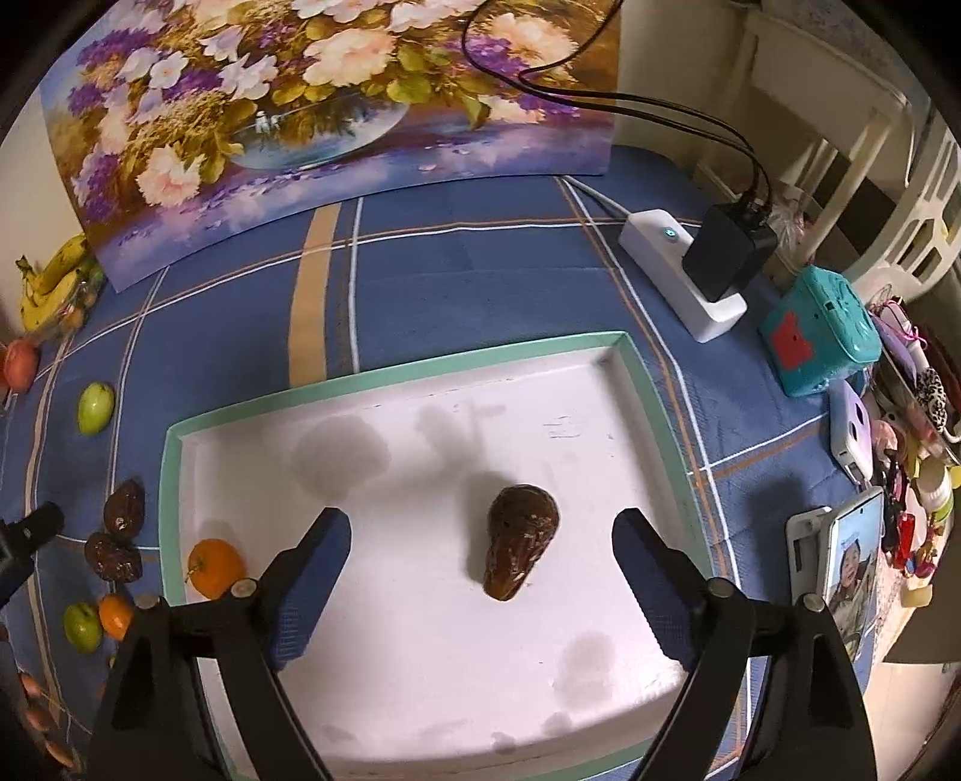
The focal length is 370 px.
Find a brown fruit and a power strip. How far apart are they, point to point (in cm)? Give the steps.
Brown fruit: pixel (520, 541), depth ~ 15.4 cm
Power strip: pixel (685, 277), depth ~ 22.4 cm
Offset across the image ~ 20.3 cm
Depth offset = 22.4 - 15.4 = 7.0 cm
Total distance = sqrt(offset across the image**2 + depth offset**2) = sqrt(20.3**2 + 7.0**2) = 21.5 cm
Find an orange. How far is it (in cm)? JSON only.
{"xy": [215, 568], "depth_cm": 14.3}
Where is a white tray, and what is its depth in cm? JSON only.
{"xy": [385, 376], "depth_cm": 19.1}
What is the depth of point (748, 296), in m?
0.257
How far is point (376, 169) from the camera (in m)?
0.273
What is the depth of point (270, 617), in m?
0.061
